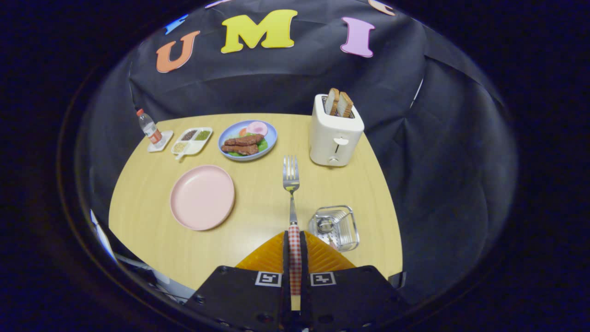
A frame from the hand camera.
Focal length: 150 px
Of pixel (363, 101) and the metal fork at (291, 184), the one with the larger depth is pixel (363, 101).
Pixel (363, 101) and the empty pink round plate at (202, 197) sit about 87 centimetres from each other.
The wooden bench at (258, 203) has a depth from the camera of 36 centimetres.
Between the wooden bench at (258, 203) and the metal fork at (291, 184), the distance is 21 centimetres.
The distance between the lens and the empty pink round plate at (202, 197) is 34 centimetres.
